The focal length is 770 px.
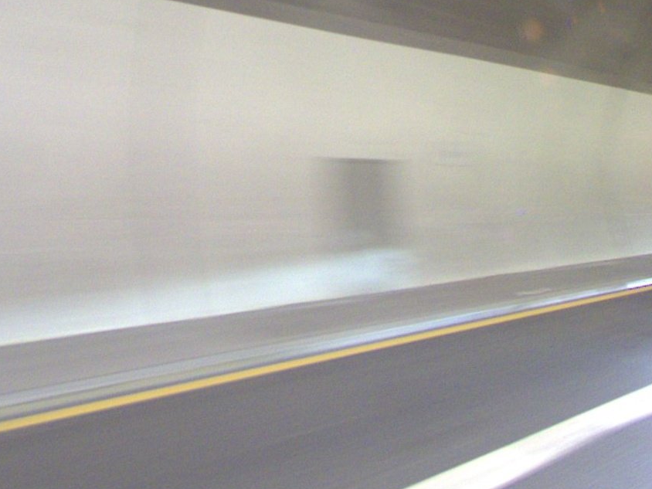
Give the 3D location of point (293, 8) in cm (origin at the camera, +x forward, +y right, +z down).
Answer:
(816, -35, -247)

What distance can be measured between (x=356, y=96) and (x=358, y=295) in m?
2.32

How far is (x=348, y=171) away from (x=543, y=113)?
187 inches

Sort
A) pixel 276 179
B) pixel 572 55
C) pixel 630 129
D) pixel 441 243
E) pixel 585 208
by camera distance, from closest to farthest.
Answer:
pixel 276 179 < pixel 441 243 < pixel 572 55 < pixel 585 208 < pixel 630 129

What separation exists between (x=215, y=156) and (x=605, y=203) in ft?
29.2

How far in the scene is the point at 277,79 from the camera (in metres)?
8.35

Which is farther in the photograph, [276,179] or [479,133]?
[479,133]

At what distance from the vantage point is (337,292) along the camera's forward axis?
8.88 meters

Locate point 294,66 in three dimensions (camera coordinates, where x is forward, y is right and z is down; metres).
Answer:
(8.47, -0.35, -1.91)

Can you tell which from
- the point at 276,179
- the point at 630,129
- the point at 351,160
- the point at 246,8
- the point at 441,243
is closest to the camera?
the point at 246,8

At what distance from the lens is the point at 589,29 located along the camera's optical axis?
41.6 ft

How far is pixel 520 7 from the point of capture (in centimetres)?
1112

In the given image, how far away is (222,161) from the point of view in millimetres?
7878

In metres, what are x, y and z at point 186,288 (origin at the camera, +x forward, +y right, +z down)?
(7.38, -1.35, 0.41)

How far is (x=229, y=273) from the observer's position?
306 inches

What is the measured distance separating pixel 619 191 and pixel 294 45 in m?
8.72

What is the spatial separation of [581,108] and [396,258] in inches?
223

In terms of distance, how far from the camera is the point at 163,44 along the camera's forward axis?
7.13 m

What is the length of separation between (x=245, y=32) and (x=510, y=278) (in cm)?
518

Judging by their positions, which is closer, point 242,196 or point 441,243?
point 242,196

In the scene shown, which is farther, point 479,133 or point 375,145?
point 479,133

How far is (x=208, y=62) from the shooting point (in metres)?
7.59

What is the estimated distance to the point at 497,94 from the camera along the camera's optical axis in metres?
11.6
